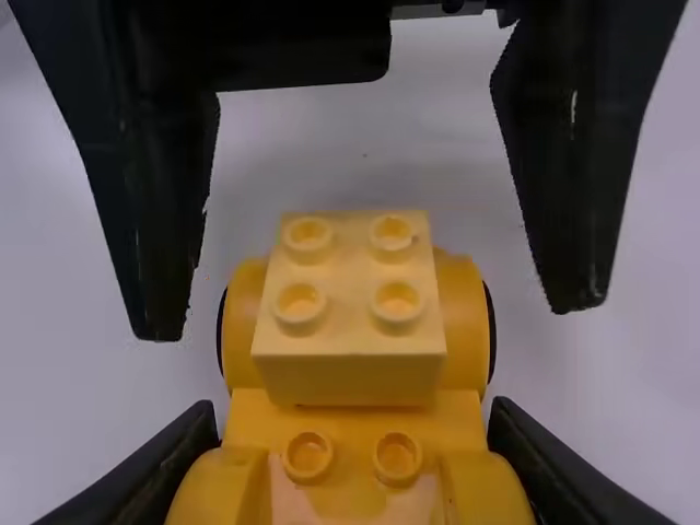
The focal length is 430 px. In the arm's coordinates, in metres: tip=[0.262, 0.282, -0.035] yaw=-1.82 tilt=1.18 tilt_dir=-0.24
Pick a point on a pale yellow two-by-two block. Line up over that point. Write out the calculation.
Pale yellow two-by-two block: at (348, 371)
Where the gripper would land: (354, 424)
Gap right in the image ≈ 0.000 m
Gap up in the image ≈ -0.003 m
Image right, in the arm's axes = (cos(yaw), sin(yaw)) = (cos(-1.82), sin(-1.82)) = (-0.247, -0.969)
Image up, in the arm's axes = (-sin(yaw), cos(yaw)) = (0.969, -0.247)
Move = gap right × image right + gap up × image up = 0.000 × (-0.247, -0.969) + (-0.003) × (0.969, -0.247) = (-0.003, 0.001) m
Target = tip + move = (0.262, 0.282) + (-0.003, 0.001) = (0.259, 0.283) m
Length of the move = √((-0.003)² + 0.001²) = 0.003 m
Lined up already (within 0.02 m)? 0.003 < 0.02, so yes
